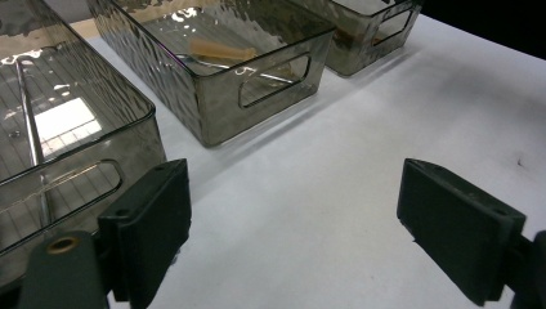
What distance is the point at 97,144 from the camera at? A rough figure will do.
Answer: 0.15 metres
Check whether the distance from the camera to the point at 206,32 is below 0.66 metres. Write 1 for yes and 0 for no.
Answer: 1
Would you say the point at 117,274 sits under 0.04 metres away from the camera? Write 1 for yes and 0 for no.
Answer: 0
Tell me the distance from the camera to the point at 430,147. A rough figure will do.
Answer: 0.28 metres
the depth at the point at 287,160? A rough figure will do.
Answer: 0.25 metres
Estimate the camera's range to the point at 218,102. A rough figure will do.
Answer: 0.22 metres
